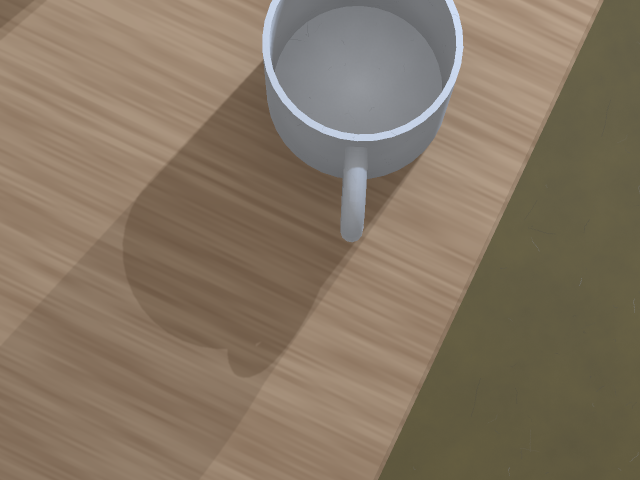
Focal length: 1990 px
Operator: Please report the distance between the lens and the spot at pixel (384, 85). Use a full sentence.
Robot: From the lens, the spot at pixel (384, 85) is about 93.5 centimeters away.
Operator: Compare the depth of the mug at pixel (360, 85) and the spot at pixel (527, 272). Which is farther? Use a full sentence.
Robot: Of the pair the mug at pixel (360, 85) and the spot at pixel (527, 272), the one farther out is the spot at pixel (527, 272).
Operator: How far into the scene is the spot at pixel (526, 381), counting from the camera? Use a full sentence.
Robot: The depth at the spot at pixel (526, 381) is 183.8 centimeters.
Operator: Tell me the distance from the viewpoint to the spot at pixel (457, 408). Use a full sentence.
Robot: The range from the camera to the spot at pixel (457, 408) is 183.4 centimeters.
Operator: How far does the camera sit from the spot at pixel (43, 24)? Use a full sentence.
Robot: The distance between the camera and the spot at pixel (43, 24) comes out to 94.2 centimeters.
Operator: What's the depth of the spot at pixel (370, 380) in this frame? Use a full sentence.
Robot: From the look of it, the spot at pixel (370, 380) is 91.9 centimeters from the camera.
Operator: How far from the camera would you say the spot at pixel (312, 91) is? Use a full sentence.
Robot: In this image, the depth of the spot at pixel (312, 91) is roughly 93.4 centimeters.
